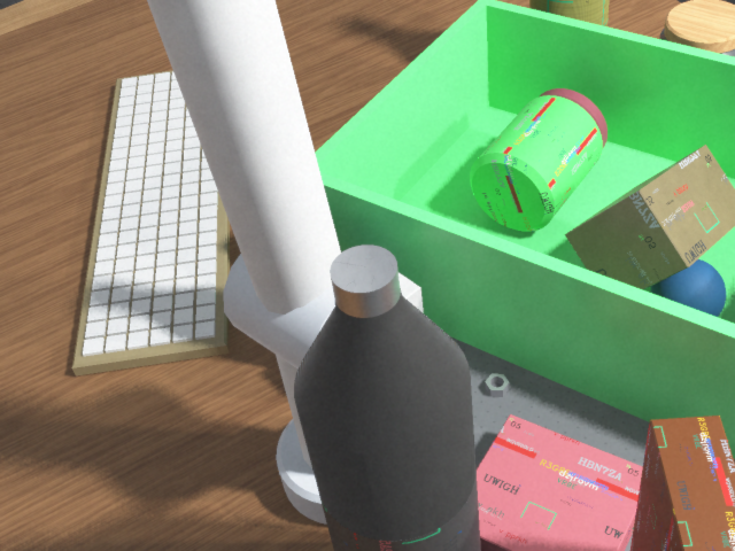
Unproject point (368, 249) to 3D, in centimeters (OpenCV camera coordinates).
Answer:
(0.0, -1.2, 44.1)

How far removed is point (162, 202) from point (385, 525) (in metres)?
0.533

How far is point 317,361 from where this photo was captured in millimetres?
464

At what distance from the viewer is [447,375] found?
465 mm

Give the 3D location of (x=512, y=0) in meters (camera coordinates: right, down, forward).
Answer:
(0.173, -0.328, 1.176)

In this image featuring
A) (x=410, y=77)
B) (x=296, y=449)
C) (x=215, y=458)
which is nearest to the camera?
(x=296, y=449)

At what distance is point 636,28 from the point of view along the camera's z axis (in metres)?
1.104

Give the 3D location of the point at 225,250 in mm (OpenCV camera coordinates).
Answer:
(-129, -22, 897)

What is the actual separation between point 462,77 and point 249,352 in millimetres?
343

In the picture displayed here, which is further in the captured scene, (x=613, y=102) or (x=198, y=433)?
(x=613, y=102)

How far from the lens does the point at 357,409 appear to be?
1.483 feet

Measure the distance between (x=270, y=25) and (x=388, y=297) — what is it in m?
0.133

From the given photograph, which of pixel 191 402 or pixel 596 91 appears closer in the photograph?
pixel 191 402

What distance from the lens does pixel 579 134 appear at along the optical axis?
2.822 ft

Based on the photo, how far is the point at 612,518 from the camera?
64.5 centimetres

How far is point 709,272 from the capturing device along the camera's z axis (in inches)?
29.56

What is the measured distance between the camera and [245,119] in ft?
1.512

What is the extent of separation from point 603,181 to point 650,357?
279 millimetres

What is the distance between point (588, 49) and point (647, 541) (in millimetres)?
503

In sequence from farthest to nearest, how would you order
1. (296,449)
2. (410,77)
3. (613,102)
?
(613,102)
(410,77)
(296,449)

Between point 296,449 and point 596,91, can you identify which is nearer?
point 296,449

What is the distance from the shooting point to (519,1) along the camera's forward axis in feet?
3.845

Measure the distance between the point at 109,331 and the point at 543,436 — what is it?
377 mm
